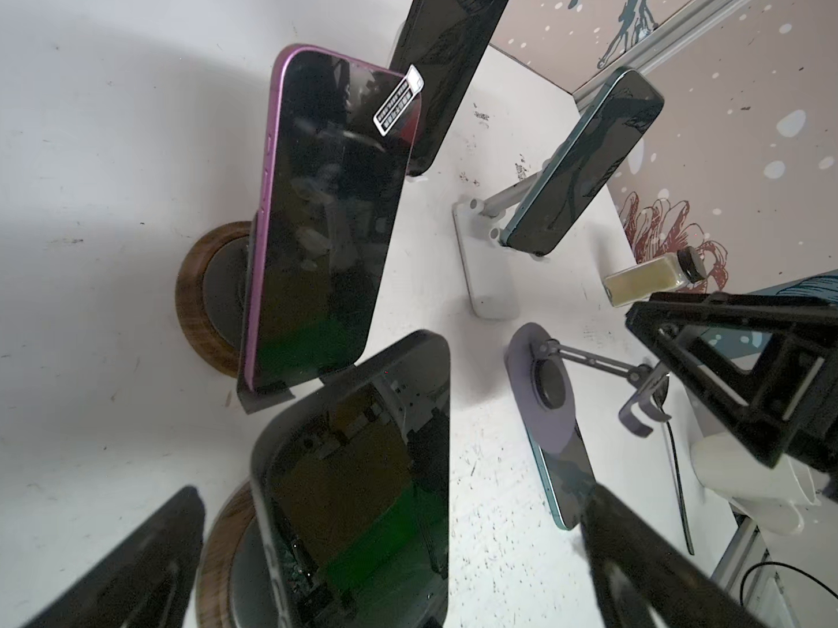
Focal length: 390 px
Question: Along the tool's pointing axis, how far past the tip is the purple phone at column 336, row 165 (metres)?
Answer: About 0.102 m.

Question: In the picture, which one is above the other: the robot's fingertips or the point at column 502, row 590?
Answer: The robot's fingertips.

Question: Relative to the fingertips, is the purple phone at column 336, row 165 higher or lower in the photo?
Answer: Higher.

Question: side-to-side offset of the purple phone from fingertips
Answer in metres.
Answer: 0.022 m to the left.

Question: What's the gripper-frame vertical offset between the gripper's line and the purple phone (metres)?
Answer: 0.055 m up.

